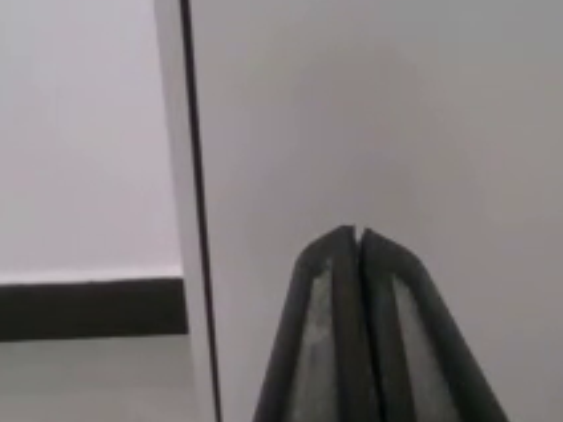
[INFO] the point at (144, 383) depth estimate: 65.6 cm
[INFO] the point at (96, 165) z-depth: 59.7 cm
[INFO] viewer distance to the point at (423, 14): 28.3 cm
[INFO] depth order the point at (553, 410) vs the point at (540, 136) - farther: the point at (553, 410)
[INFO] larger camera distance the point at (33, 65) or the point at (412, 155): the point at (33, 65)
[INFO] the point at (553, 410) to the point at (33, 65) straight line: 37.2 cm
